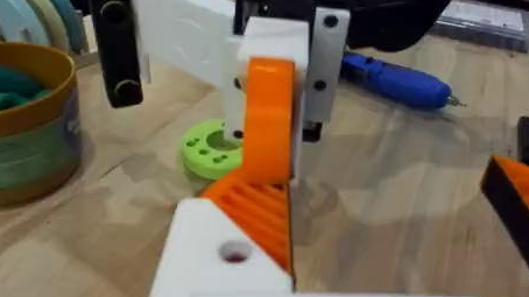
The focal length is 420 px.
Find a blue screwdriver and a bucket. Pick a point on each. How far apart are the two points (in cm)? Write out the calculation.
Blue screwdriver: at (399, 77), depth ≈ 55.8 cm
Bucket: at (2, 138), depth ≈ 32.1 cm
Gap across the image ≈ 37.0 cm
Depth gap = 55.8 − 32.1 = 23.7 cm
Distance = √(gap across the image² + depth gap²) = √(37.0² + 23.7²) = 43.9 cm
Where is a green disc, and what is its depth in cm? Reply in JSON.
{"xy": [212, 148], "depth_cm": 44.9}
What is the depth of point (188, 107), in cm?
52.1
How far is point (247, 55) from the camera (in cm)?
18.6
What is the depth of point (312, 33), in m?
0.23
